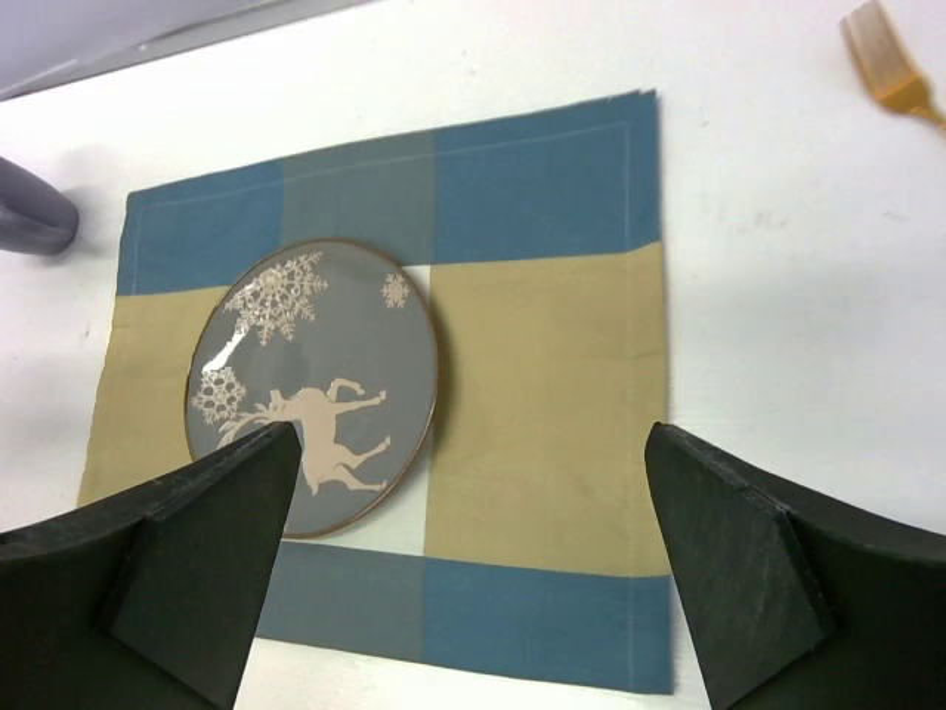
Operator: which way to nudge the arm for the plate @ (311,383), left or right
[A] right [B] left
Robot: B
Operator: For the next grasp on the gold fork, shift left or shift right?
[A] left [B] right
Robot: B
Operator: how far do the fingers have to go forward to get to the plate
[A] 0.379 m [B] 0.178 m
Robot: B
